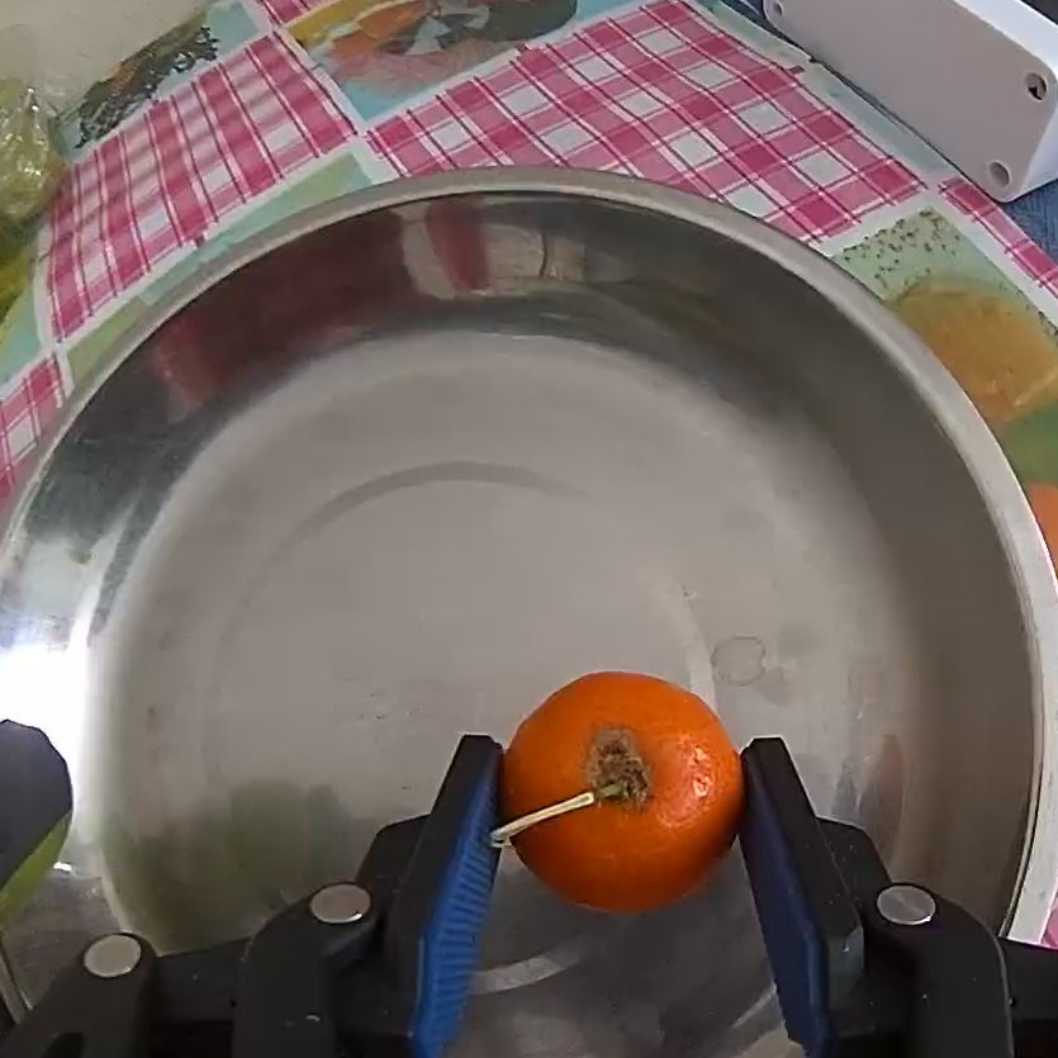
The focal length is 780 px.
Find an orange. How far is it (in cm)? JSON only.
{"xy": [630, 736], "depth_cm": 10.7}
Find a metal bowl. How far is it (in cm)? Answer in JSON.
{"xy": [454, 445], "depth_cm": 17.6}
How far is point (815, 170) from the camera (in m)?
0.196
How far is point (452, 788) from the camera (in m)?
0.100
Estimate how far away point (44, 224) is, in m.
0.240
